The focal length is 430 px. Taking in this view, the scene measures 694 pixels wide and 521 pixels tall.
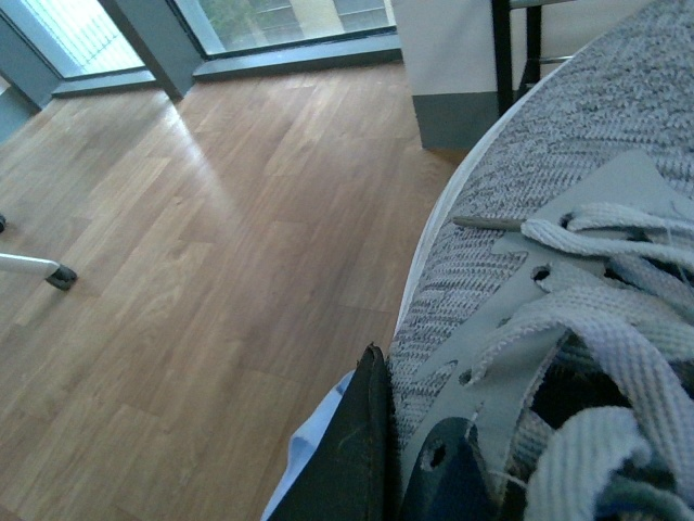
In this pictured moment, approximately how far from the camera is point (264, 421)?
650mm

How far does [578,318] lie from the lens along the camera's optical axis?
0.064 metres

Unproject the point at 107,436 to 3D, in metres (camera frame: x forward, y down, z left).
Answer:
(0.730, 0.291, 0.408)

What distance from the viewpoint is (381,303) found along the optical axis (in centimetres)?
70.2

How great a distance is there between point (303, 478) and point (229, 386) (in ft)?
2.263

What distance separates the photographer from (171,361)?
2.572 feet

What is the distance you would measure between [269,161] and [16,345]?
2.334ft

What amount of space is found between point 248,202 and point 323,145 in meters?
0.221

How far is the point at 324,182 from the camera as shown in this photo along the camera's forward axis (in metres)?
0.947

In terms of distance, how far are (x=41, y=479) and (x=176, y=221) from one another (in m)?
0.575

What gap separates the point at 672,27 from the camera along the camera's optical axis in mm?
114

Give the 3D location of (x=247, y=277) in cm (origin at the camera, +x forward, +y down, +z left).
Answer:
(85.4, 2.2, 19.6)

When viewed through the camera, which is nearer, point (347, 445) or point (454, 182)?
point (347, 445)

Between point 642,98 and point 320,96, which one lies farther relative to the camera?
point 320,96

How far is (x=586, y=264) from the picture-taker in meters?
0.077

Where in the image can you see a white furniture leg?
(39, 268)

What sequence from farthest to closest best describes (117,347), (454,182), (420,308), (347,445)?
(117,347)
(454,182)
(420,308)
(347,445)

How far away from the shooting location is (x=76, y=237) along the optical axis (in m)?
1.150
